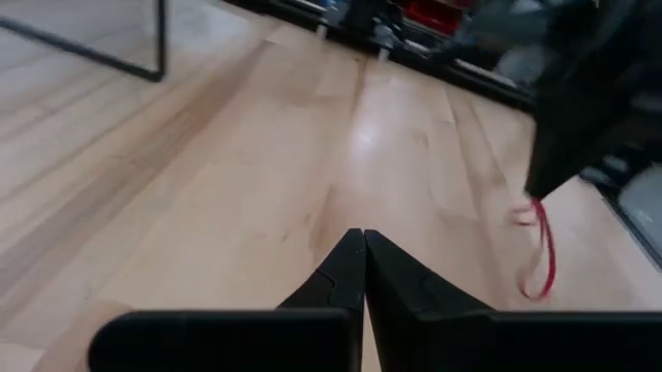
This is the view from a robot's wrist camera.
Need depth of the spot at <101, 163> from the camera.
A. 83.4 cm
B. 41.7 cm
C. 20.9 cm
C. 20.9 cm
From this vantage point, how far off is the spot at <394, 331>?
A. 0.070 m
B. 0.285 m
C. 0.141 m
A. 0.070 m
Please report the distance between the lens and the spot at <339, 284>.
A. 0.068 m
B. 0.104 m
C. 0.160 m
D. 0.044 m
A. 0.068 m
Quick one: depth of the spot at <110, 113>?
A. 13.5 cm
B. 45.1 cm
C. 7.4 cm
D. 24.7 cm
D. 24.7 cm
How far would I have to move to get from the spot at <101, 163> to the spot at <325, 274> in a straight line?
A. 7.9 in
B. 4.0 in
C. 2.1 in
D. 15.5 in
A. 7.9 in
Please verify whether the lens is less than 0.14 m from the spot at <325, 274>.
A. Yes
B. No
A. Yes
